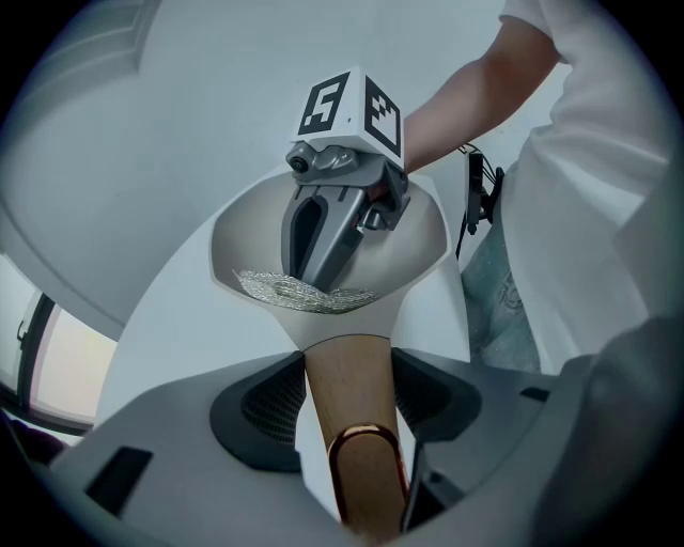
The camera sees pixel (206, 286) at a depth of 245 millimeters.
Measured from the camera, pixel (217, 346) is 188 millimeters away.
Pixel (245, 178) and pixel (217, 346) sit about 803 millimeters from each other.
